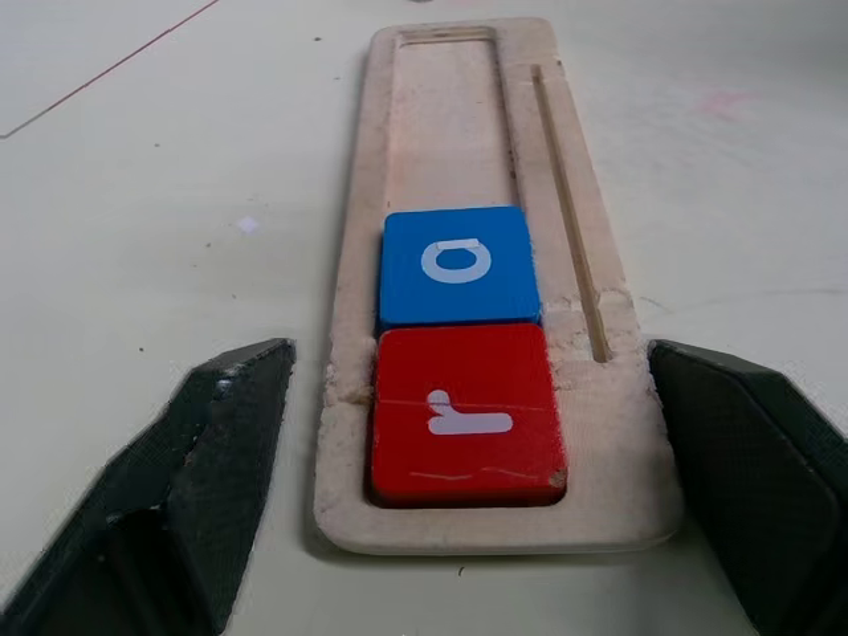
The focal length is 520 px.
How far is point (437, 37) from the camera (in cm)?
18.0
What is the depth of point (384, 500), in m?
0.08
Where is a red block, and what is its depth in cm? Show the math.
Pixel: (467, 423)
Edges: (374, 417), (557, 414)
Apparent size = √((557 − 374)² + (417 − 414)²) = 183 px
Real size ≈ 3.0 cm
Distance from the camera = focal length × real size ÷ apparent size = 520 × 3.0 ÷ 183 = 8.5 cm
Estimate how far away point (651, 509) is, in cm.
8.3
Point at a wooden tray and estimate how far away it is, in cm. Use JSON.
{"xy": [469, 125], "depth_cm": 15.1}
